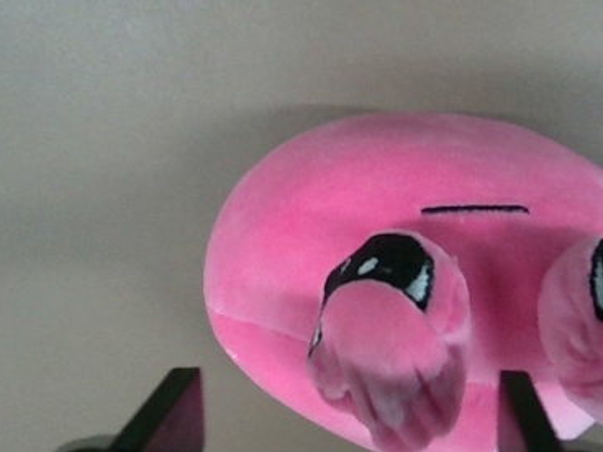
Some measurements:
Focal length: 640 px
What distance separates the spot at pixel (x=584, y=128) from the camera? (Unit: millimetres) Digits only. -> 316
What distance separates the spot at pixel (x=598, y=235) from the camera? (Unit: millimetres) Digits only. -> 186
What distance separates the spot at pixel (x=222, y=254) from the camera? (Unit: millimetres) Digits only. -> 251
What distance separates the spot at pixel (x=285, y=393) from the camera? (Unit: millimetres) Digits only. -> 249
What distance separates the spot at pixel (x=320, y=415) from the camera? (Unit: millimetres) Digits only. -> 246
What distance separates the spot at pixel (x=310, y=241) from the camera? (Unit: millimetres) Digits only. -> 219
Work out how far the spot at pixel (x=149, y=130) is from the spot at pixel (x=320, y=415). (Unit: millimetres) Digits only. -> 168
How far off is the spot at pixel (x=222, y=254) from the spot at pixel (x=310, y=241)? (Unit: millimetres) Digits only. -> 47
